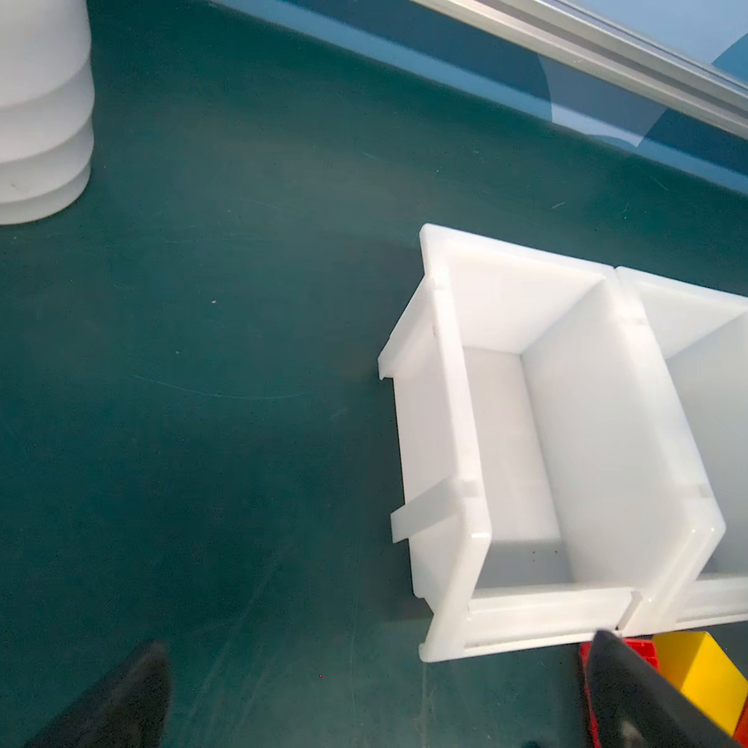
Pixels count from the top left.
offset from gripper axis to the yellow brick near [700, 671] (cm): right by 16.7, down by 12.2
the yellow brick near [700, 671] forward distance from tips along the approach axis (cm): 6.9
